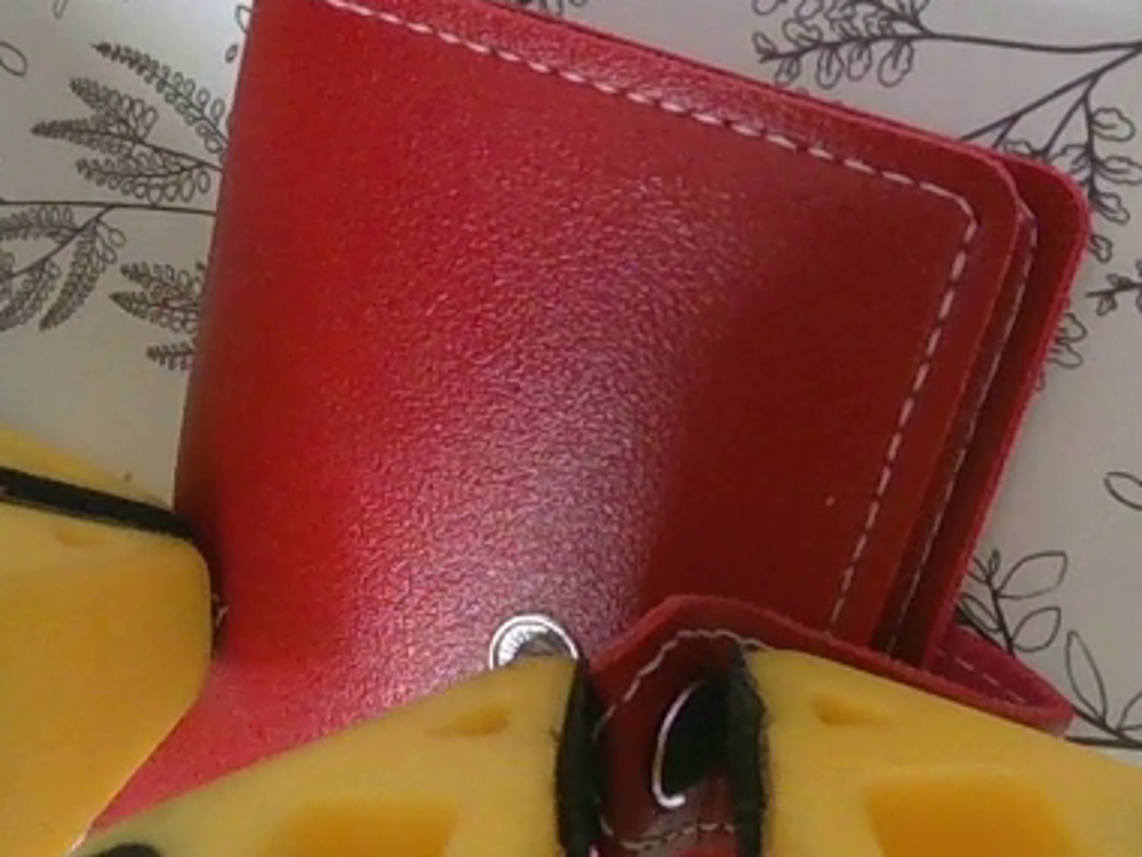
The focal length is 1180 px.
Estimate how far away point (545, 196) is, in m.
0.099
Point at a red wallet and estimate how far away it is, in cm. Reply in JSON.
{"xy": [632, 350], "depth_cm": 9.7}
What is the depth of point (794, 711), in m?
0.078
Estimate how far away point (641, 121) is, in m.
0.095
